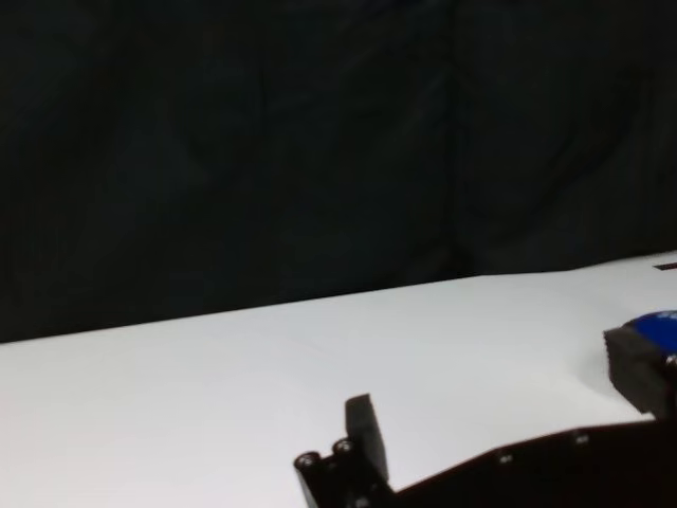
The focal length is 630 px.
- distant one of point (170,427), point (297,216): point (297,216)
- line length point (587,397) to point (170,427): 245 mm
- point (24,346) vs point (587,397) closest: point (587,397)
